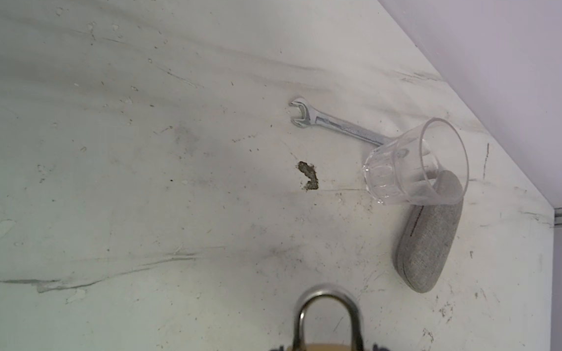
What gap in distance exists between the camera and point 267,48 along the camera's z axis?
1.133 ft

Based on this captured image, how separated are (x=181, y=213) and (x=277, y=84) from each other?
0.152 m

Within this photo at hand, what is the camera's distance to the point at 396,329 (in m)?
0.362

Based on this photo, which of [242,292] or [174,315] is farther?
[242,292]

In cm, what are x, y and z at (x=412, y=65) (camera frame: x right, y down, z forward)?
(19.2, -15.0, 46.3)

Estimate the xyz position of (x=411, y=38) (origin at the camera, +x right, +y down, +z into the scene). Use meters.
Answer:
(0.204, -0.200, 0.497)

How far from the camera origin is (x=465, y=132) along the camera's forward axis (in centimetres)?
50.9

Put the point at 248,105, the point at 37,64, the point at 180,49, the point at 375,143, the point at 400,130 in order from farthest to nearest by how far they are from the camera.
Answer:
the point at 400,130, the point at 375,143, the point at 248,105, the point at 180,49, the point at 37,64

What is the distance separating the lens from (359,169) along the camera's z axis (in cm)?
37.8

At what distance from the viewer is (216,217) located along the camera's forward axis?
289mm

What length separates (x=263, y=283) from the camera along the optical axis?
0.297 metres

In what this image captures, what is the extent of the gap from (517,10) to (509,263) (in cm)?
36.9

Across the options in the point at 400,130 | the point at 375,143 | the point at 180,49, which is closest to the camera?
the point at 180,49

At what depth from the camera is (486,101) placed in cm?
52.0

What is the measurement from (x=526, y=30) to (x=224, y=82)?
1.334 feet

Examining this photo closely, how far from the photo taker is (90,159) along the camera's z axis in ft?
0.837

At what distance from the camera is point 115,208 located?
10.10 inches

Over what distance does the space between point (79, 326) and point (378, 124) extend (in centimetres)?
33.9

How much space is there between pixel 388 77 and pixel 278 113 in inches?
7.30

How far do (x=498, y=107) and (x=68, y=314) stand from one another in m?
0.609

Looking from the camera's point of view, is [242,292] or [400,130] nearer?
[242,292]

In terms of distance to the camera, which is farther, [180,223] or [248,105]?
[248,105]

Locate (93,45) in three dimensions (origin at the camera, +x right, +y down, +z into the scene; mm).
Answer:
(-134, -89, 270)
